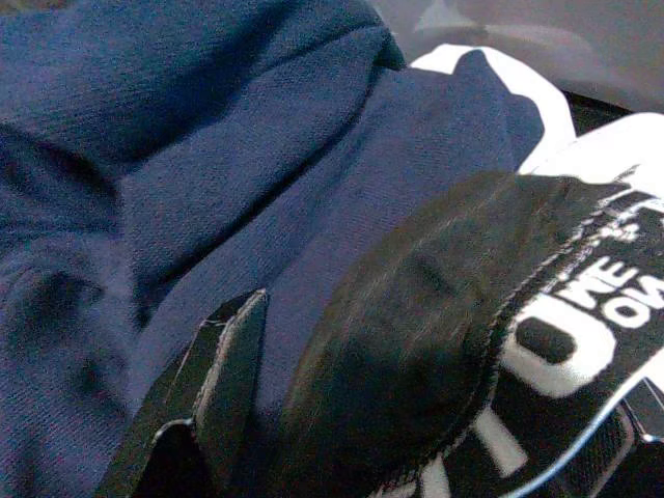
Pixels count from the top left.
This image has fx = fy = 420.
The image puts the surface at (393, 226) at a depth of 111 millimetres.
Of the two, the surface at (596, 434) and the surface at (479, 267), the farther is the surface at (479, 267).
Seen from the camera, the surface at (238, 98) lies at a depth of 112 millimetres.
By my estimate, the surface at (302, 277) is 110 millimetres from the camera.
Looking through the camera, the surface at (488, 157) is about 117 millimetres away.
